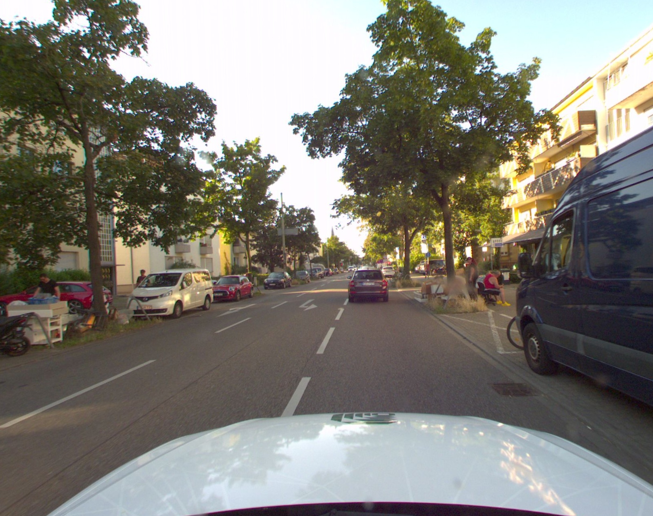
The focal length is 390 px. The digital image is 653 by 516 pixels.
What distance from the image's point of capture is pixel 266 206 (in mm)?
26295

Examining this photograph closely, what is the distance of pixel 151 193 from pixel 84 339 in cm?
520

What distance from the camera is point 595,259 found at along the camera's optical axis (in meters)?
3.54

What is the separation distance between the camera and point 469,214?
654 inches

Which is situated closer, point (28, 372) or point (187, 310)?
point (28, 372)

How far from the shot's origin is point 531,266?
4937mm

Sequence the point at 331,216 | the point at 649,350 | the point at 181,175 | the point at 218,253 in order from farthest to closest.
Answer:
the point at 218,253, the point at 331,216, the point at 181,175, the point at 649,350

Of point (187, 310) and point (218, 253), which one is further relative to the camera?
point (218, 253)

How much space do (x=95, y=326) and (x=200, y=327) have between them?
284 cm

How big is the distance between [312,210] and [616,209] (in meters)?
40.8

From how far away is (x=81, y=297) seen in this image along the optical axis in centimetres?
1809

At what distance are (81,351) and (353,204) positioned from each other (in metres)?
19.4

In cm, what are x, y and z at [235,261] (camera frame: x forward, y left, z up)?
(5792, 1288, -44)

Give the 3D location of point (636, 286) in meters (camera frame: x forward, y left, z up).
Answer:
(2.93, -2.48, -0.22)

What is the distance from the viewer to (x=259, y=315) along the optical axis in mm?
13820

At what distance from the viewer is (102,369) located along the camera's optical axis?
700 centimetres

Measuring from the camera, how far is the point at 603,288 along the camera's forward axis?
3398 mm

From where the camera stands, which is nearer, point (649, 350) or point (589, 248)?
point (649, 350)

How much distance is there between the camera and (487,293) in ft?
43.4

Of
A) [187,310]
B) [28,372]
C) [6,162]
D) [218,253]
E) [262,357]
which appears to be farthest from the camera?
[218,253]

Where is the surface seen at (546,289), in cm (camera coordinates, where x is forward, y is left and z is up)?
(458, -270, -38)

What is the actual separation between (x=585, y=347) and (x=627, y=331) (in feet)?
2.34

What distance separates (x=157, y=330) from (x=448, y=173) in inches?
390
